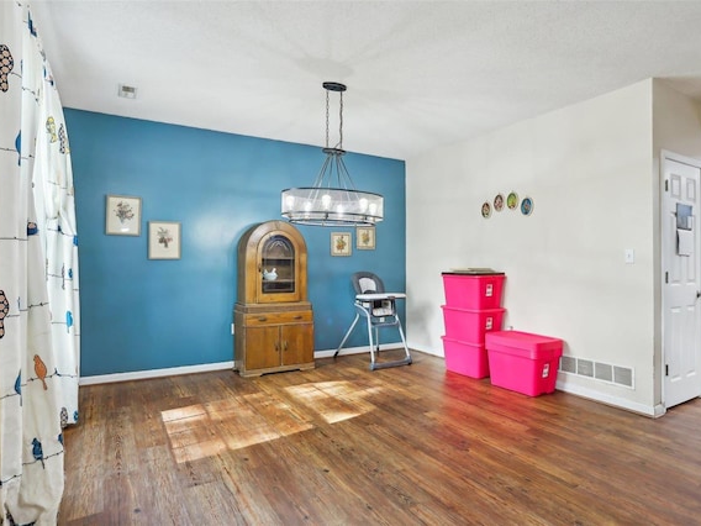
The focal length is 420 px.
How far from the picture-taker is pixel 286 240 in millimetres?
4693

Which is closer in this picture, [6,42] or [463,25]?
[6,42]

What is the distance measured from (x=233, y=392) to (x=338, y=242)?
7.74ft

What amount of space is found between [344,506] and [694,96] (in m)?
4.38

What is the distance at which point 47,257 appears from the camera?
267 cm

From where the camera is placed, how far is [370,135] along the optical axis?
4.88 m

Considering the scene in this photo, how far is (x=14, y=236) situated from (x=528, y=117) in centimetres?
434

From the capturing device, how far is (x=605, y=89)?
3608mm

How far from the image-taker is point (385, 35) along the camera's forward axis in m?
2.71

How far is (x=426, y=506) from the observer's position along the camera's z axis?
2112 millimetres

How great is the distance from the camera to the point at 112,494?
2.19 meters

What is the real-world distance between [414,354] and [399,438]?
268cm

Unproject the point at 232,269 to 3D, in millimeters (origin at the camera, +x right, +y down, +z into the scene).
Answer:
(-1342, 77, 4770)

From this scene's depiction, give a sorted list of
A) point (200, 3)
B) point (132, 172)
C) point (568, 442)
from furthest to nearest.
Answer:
point (132, 172) → point (568, 442) → point (200, 3)

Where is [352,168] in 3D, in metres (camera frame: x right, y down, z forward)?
(0.02, -1.25, 5.62)

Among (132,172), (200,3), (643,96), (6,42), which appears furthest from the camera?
(132,172)

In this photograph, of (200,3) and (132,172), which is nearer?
(200,3)

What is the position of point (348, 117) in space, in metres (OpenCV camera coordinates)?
(-0.02, -1.47, 4.29)

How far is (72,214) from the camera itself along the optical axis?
129 inches

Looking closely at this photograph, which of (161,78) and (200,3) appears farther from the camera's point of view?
(161,78)

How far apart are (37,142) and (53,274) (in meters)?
0.94

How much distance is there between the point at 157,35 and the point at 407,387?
3525 millimetres

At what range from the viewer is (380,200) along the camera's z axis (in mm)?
3524
